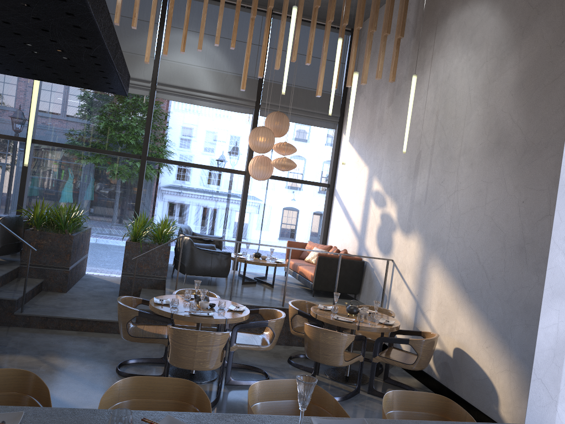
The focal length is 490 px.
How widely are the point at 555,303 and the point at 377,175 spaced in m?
4.19

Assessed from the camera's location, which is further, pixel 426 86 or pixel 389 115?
pixel 389 115

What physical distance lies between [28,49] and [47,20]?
14.0 inches

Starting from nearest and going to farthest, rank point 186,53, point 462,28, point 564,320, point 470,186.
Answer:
1. point 564,320
2. point 470,186
3. point 462,28
4. point 186,53

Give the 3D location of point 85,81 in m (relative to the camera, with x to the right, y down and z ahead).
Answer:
(-0.71, -0.47, 1.77)

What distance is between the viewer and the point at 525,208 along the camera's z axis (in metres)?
4.79

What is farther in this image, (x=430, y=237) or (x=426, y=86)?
(x=426, y=86)

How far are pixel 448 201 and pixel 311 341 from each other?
8.22 ft

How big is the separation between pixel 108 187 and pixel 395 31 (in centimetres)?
599

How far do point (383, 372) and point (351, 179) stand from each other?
4.14 meters

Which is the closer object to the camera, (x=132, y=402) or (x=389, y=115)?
(x=132, y=402)

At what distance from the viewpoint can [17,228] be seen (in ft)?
24.4

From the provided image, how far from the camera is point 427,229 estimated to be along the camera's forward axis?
6508mm

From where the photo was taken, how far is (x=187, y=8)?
6.89 m

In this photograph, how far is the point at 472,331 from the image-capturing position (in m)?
5.33

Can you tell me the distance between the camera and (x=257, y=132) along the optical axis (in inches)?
333

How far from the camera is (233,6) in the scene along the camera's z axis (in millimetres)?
9797

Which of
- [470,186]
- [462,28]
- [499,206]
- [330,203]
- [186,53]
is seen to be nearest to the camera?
[499,206]

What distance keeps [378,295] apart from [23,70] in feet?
21.9

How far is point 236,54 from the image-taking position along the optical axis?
984cm

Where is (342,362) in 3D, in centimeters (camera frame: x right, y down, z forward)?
(63, 158, 511)

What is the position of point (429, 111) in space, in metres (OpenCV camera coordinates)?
(2.07, -1.41, 6.88)

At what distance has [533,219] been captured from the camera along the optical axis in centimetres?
467
